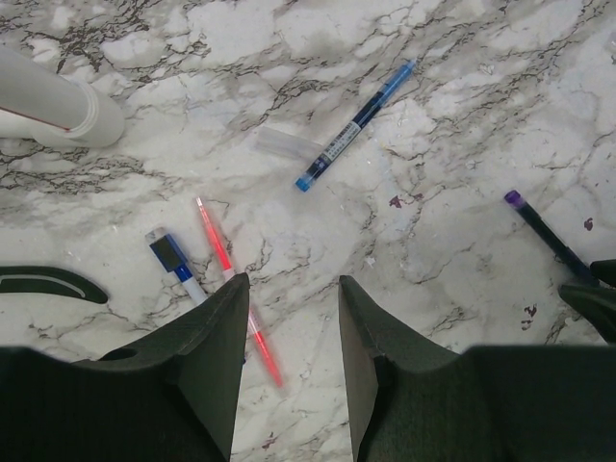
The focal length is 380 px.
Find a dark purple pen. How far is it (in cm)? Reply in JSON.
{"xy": [514, 197], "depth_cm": 27.1}
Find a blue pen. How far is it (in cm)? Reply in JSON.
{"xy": [369, 111], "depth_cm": 25.6}
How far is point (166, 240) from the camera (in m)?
0.248
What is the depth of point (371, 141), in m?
0.266
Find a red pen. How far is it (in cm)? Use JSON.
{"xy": [215, 240], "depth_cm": 25.9}
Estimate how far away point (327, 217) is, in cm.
26.7
